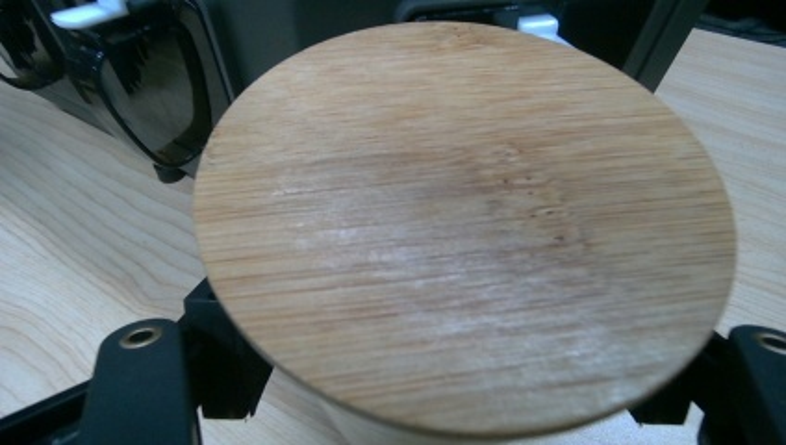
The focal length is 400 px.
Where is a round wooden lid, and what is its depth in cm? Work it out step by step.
Pixel: (464, 223)
Edge pixels: (201, 163), (726, 295)
Size in pixels = sqrt((726 - 201)**2 + (295 - 163)**2) = 541 px
Real size ~ 8.8 cm
Depth = focal length * real size / size in pixels = 400 * 8.8 / 541 = 6.5 cm
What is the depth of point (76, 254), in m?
0.210
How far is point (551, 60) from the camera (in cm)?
9.0
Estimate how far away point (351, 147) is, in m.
0.074
